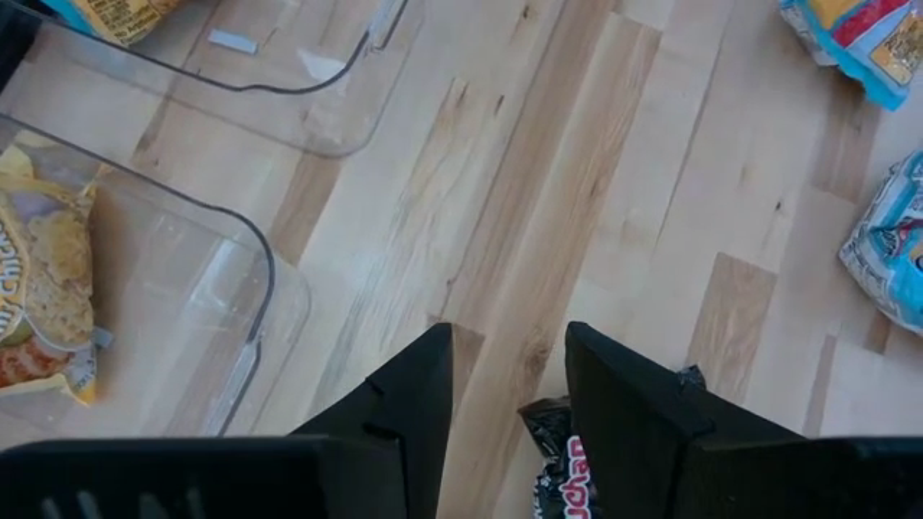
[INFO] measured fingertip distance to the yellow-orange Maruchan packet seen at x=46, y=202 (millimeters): 292
